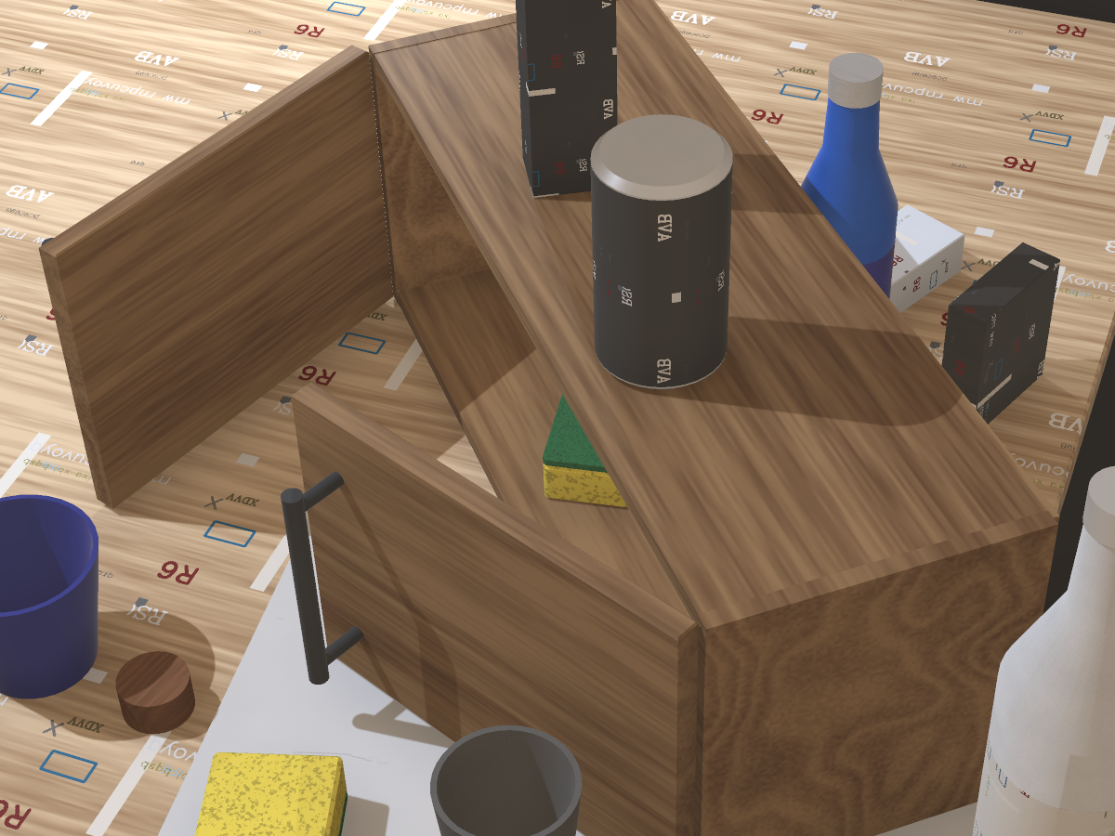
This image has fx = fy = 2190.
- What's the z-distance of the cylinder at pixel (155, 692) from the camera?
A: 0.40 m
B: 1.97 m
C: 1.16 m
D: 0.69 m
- C
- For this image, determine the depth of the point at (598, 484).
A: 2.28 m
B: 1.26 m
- B
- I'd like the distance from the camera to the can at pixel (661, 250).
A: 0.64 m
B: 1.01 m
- B
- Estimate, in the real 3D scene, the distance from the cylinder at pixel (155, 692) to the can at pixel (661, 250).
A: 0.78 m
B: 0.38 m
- B
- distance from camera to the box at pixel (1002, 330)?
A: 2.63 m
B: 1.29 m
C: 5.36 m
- B
